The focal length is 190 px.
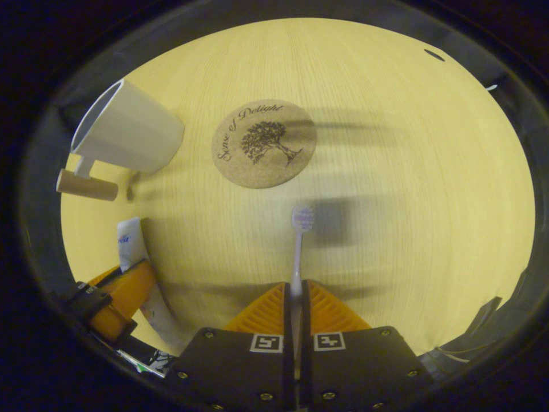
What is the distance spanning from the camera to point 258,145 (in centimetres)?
14.7

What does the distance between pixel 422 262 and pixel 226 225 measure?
7.12 inches

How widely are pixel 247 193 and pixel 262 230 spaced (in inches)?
1.44

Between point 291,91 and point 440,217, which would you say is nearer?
point 440,217

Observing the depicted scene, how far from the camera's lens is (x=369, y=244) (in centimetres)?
12.9

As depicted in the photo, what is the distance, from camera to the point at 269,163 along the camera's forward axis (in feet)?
0.47

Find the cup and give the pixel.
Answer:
[127,129]

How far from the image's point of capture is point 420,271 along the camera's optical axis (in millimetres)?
117

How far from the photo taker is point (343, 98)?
14.1cm

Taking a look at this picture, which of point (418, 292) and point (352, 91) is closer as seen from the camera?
point (418, 292)

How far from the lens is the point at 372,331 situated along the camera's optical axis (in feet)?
0.19

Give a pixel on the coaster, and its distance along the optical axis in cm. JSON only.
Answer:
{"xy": [263, 143], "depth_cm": 14.7}

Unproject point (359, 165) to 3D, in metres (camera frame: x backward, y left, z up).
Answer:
(-0.135, -0.069, 0.038)

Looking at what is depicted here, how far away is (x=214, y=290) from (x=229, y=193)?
0.334 feet

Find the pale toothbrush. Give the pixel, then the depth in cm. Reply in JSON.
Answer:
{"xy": [298, 246], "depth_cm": 13.7}

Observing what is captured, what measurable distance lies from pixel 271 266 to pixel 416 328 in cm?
18.4

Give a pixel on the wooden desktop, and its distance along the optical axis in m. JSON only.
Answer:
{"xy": [421, 189], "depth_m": 0.123}

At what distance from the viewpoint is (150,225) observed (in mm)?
166

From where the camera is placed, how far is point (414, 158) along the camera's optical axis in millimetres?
126

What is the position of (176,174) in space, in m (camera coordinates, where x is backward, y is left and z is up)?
(-0.164, 0.099, 0.036)
